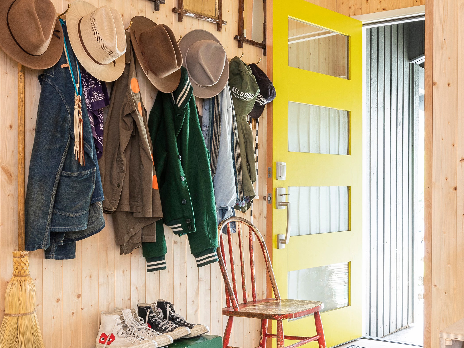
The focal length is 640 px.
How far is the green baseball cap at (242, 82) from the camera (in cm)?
349.6
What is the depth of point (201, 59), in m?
3.17
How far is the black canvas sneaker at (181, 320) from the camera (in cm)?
289.8
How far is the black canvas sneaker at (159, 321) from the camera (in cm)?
281.1
